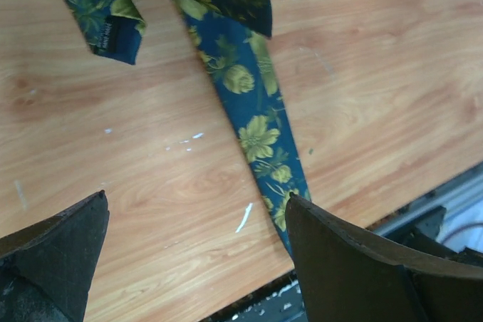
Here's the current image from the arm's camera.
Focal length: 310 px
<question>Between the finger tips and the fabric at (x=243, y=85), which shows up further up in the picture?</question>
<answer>The fabric at (x=243, y=85) is further up in the picture.</answer>
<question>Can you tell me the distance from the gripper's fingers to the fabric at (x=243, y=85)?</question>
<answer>That's about 11.4 centimeters.</answer>
